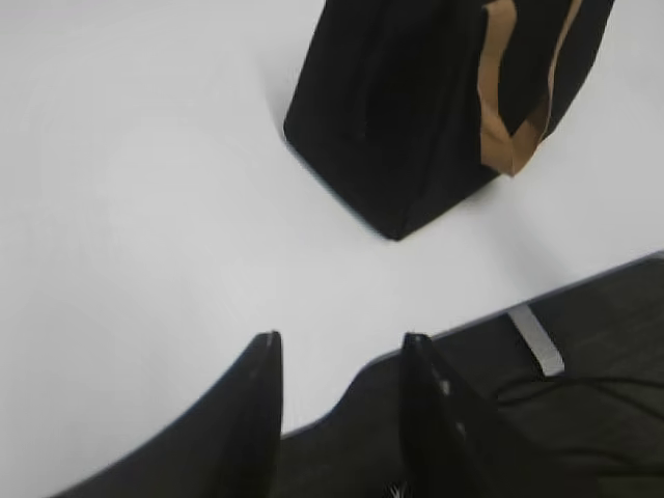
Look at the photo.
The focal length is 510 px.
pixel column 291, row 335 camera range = 0.332 meters
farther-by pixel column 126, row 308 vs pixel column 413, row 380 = 0.225 meters
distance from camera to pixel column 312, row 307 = 0.345 meters
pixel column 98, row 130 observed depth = 0.407 meters
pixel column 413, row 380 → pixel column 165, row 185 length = 0.325 meters
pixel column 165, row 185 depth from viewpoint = 0.386 meters
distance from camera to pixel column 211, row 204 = 0.381 meters
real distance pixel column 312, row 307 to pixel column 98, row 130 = 0.226 meters
